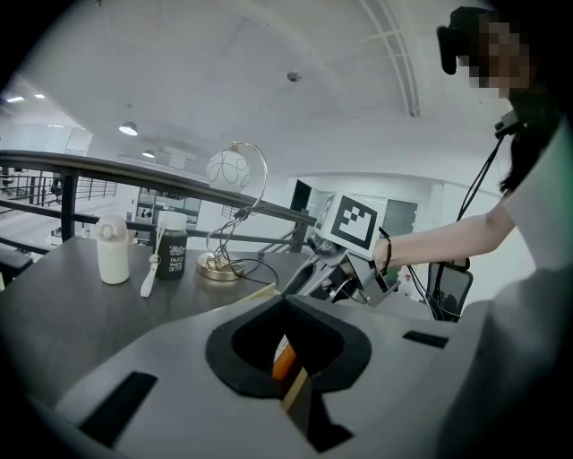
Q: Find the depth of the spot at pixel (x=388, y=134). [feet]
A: 6.3ft
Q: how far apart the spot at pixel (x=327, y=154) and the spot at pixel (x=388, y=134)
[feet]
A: 4.5ft
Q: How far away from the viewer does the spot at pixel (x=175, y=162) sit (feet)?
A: 14.0ft
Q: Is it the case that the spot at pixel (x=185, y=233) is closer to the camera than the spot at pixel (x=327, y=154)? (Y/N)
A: Y
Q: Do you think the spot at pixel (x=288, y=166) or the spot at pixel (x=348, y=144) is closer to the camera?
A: the spot at pixel (x=348, y=144)
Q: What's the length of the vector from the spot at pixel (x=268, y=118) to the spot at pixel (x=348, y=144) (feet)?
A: 7.1ft
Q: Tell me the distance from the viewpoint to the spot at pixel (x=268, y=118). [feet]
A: 9.7ft
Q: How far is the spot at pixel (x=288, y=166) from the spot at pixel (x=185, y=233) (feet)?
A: 12.7ft
